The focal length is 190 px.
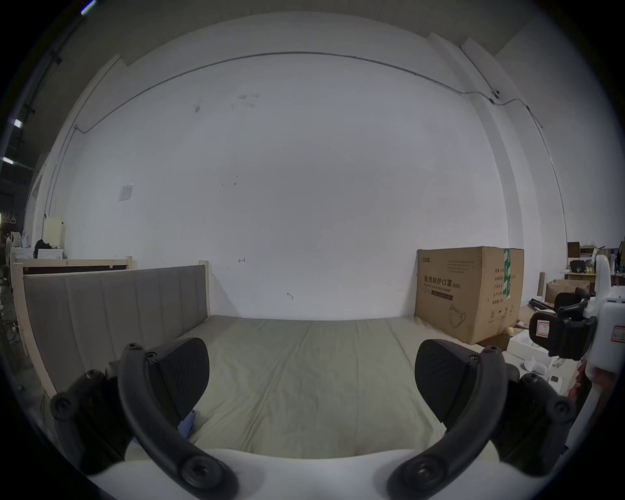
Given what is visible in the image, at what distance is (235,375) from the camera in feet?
1.686

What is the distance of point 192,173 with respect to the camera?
3.895 feet

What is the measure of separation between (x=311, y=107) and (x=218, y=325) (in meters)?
1.760

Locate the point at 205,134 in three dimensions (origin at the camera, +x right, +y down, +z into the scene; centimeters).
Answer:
(-91.9, -99.6, 120.0)

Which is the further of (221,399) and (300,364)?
(300,364)

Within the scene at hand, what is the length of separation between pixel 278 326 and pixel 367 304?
0.616 meters

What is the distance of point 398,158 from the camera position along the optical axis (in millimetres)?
1259

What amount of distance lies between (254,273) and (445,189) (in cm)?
166.8

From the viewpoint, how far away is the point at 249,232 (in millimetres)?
1197

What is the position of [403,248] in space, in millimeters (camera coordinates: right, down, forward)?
(661, -17, 1242)

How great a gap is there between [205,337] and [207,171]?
116.5 cm

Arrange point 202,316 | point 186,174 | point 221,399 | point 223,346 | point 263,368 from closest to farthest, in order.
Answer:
point 221,399
point 263,368
point 223,346
point 202,316
point 186,174

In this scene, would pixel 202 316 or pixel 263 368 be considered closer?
pixel 263 368

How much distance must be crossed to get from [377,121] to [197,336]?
6.515 ft

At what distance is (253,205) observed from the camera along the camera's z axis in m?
1.204

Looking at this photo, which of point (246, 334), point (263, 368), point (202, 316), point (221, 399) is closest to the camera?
point (221, 399)

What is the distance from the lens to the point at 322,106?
4.111 feet

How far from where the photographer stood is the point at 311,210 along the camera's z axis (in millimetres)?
1221

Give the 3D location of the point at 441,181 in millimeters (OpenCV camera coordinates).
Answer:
(1096, -590, 1262)

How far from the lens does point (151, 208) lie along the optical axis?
115.6 centimetres

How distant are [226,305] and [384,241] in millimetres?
1198

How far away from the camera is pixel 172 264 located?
1157 mm

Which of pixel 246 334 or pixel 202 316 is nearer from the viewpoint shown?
pixel 246 334
